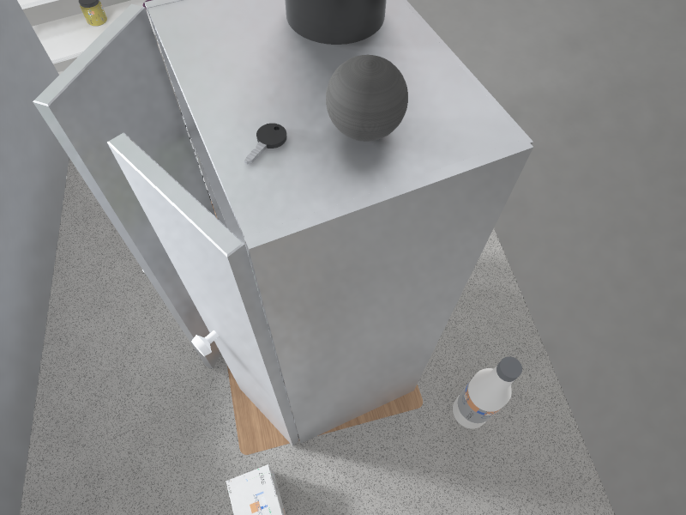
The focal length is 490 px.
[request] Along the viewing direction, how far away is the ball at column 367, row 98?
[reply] 12.2 inches.
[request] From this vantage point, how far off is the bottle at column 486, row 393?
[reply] 28.0 inches.
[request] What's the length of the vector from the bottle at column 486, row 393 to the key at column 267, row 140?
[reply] 20.8 inches.
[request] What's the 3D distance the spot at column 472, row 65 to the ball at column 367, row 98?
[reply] 104.8 inches.
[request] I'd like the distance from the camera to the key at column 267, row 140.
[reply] 13.7 inches.
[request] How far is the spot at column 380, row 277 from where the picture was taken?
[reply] 16.7 inches.
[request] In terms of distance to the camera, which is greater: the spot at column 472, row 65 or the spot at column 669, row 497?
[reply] The spot at column 472, row 65.
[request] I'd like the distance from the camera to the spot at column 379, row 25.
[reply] 16.6 inches.
